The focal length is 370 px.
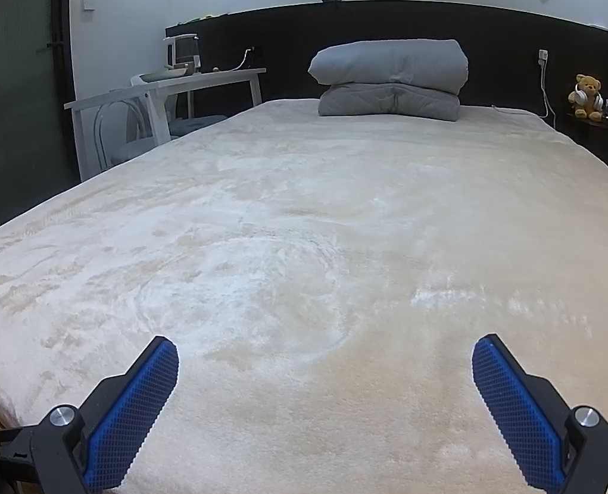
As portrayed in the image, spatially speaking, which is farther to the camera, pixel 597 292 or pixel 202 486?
pixel 597 292

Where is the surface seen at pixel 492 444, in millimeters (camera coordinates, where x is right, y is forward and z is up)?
(131, 205, -141)

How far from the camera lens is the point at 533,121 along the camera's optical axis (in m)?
1.316

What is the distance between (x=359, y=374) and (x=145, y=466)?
18.8cm

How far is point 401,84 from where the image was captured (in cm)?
138.9

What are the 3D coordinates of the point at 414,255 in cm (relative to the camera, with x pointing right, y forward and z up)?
(13.4, 42.8, -1.0)

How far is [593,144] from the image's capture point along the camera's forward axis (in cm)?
139.1

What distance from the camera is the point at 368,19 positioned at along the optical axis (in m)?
1.677

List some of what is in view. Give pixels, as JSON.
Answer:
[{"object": "dark door", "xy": [10, 42]}]

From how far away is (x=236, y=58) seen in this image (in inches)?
78.14

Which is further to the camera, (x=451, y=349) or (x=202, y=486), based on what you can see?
(x=451, y=349)

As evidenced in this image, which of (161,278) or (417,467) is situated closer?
(417,467)

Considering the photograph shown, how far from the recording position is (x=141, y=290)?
1.309 feet

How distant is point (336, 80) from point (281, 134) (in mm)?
525

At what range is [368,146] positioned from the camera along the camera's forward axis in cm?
92.9

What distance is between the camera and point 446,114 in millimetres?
1380

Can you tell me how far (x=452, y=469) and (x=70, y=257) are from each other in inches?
21.15

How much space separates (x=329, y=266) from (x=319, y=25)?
1836mm
